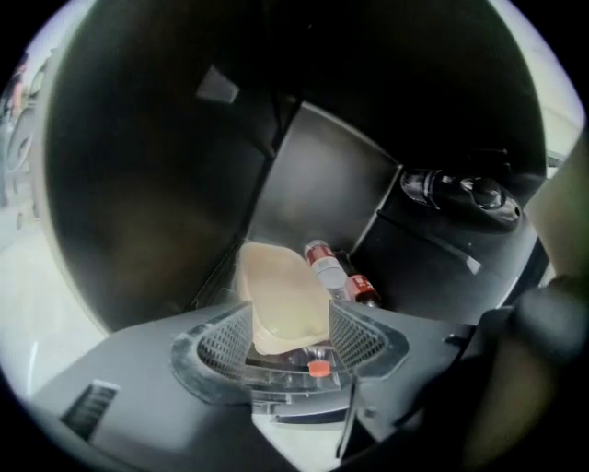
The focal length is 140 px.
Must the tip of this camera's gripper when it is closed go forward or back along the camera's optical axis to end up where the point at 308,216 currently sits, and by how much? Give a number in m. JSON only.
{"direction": "forward", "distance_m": 0.244}

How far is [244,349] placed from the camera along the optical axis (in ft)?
0.313

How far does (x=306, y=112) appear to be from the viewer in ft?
0.864

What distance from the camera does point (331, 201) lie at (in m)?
0.342

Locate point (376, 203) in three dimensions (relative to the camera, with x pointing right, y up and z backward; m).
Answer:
(0.223, 0.083, -0.339)

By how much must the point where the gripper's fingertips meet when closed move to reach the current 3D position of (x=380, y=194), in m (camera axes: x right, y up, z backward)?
(0.222, 0.160, -0.219)

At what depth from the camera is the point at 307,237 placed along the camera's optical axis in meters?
0.374

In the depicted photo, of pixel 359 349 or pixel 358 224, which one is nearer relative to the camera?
pixel 359 349

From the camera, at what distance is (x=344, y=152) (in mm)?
300

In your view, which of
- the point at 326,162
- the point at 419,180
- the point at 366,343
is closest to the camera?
the point at 366,343

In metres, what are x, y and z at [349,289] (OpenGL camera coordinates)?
(0.108, -0.108, -0.251)

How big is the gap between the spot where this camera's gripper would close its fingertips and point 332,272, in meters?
0.172

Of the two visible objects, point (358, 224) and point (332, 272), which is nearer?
point (332, 272)

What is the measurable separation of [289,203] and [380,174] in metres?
0.248

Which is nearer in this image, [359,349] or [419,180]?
[359,349]

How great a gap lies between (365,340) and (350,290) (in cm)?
20.1

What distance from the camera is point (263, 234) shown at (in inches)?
14.48

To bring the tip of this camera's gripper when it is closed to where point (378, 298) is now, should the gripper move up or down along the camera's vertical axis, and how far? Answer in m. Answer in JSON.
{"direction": "down", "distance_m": 0.071}

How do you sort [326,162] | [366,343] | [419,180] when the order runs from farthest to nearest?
[326,162] > [419,180] > [366,343]

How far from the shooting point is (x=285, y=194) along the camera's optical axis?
33.3 cm

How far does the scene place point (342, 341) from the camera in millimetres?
89

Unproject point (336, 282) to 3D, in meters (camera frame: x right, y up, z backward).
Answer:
(0.084, -0.095, -0.260)

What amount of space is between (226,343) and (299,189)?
12.57 inches

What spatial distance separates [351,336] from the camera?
79 millimetres

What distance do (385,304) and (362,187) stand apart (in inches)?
10.86

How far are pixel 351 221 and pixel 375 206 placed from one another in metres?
0.081

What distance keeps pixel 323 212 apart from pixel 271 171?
0.161 m
